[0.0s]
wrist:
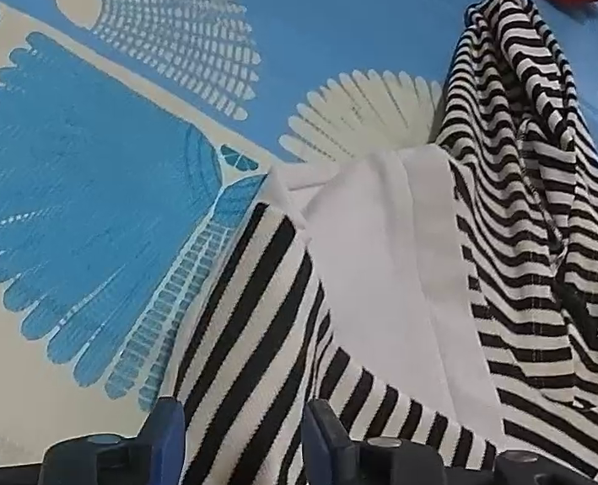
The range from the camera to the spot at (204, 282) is 11.8 inches.
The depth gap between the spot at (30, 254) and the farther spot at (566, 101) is 7.7 inches.
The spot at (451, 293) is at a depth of 13.0 inches.
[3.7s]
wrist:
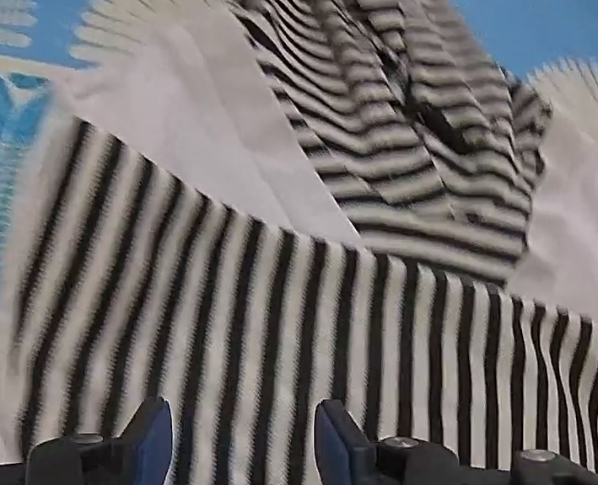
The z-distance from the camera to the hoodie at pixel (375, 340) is 10.9 inches.
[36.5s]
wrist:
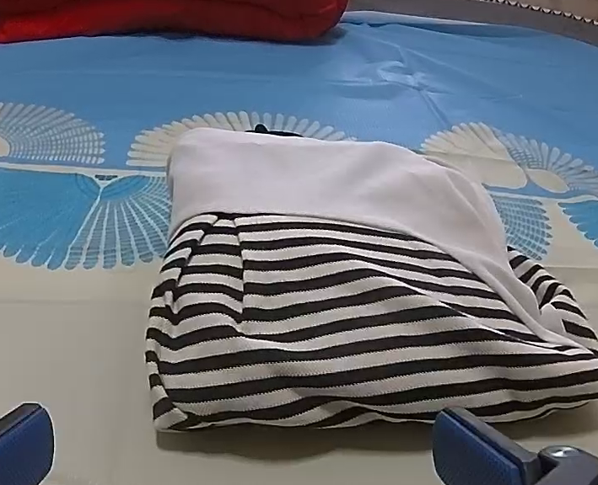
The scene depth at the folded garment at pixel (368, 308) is 15.6 inches.
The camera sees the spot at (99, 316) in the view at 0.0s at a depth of 10.7 inches.
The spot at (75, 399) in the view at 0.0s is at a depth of 9.8 inches.
